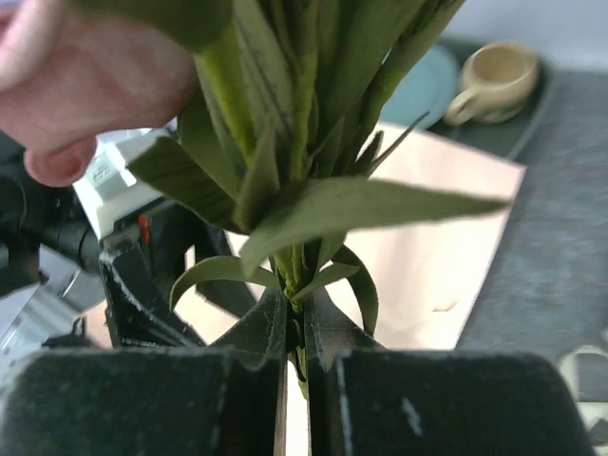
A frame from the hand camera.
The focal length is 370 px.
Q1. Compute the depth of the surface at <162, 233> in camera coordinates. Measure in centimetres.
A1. 26.1

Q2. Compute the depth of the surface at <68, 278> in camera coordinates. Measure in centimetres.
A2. 74.5

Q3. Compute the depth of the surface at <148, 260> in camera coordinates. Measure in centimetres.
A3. 25.8

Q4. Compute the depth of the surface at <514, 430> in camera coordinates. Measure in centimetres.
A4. 3.0

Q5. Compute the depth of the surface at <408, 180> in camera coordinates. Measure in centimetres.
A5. 52.4

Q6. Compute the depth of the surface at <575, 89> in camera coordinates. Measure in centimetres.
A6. 56.8

